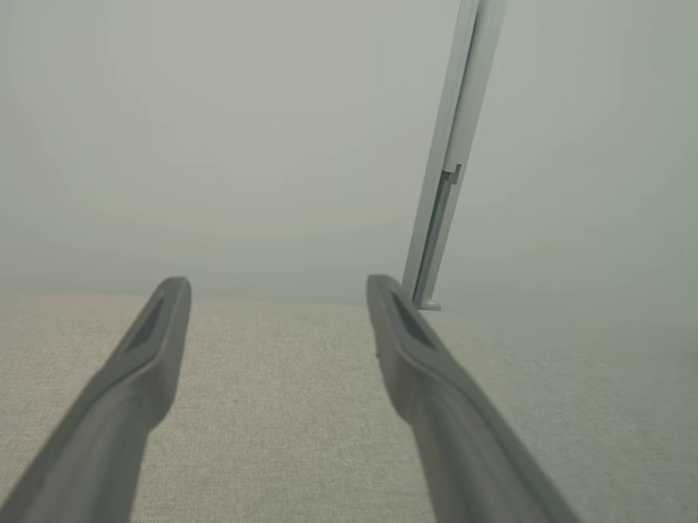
Input: Quick one: depth of the surface at <280, 461> in cm? Answer in a sentence.
Output: The estimated depth of the surface at <280, 461> from the camera is 29.4 centimetres.
Input: Which is the more faraway one, the surface at <62, 330> or the surface at <38, 74>? Answer in a sentence.
Output: Given the surface at <62, 330> and the surface at <38, 74>, the farther one from the lens is the surface at <38, 74>.
Input: How much depth separates the surface at <122, 415> from the surface at <335, 37> in cm? Answer in a sentence.
Output: The range offset of the surface at <335, 37> beyond the surface at <122, 415> is 58.7 centimetres.
Input: Compute the depth of the surface at <166, 187> in camera coordinates. Report lengths in cm. Answer in a sentence.
Output: The distance from the camera to the surface at <166, 187> comes out to 68.8 centimetres.
